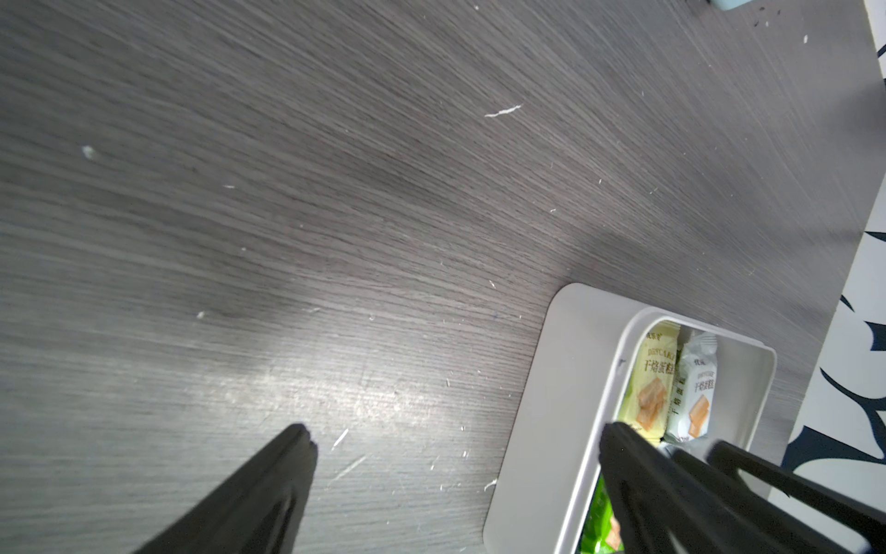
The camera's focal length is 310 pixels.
- in-plane offset from the tool axis to the green packet located at column 598, row 522: right by 10.4 cm; down by 15.2 cm
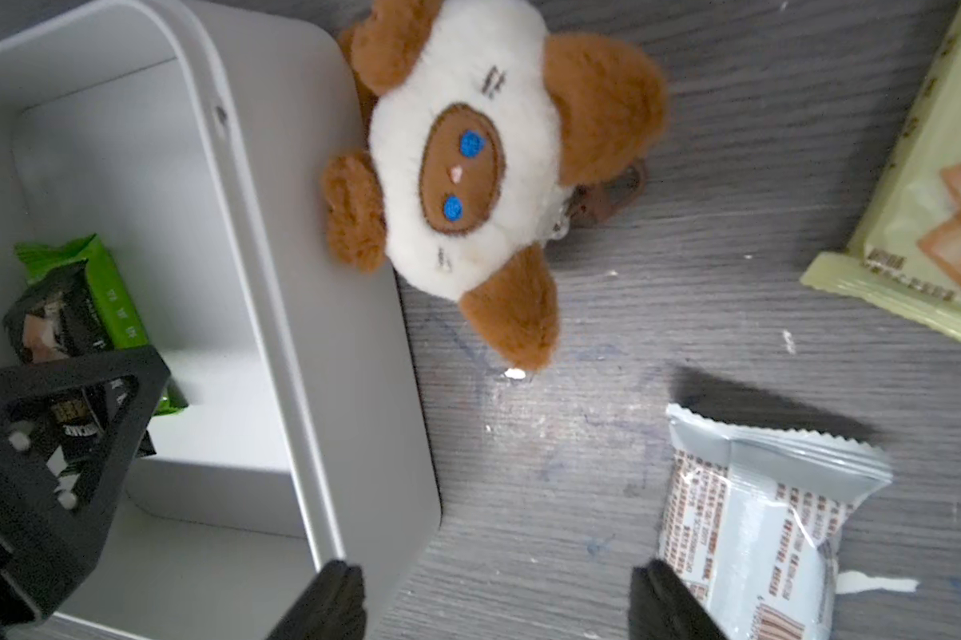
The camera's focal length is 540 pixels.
- in-plane offset from the tool axis to the plush toy located at column 510, row 113: left by 0.2 cm; up by 6.5 cm
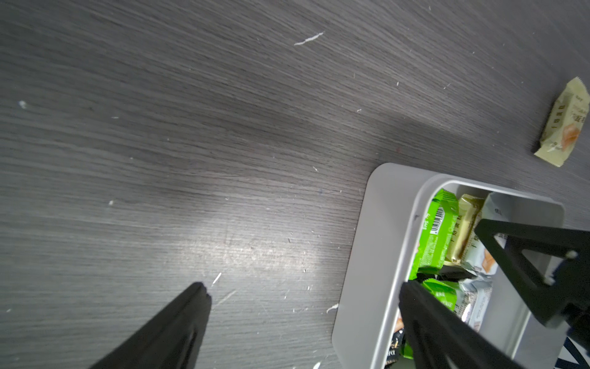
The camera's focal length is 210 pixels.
- in-plane offset from the tool axis to the storage box located at column 402, row 187: right by 7.3 cm; up by 1.9 cm
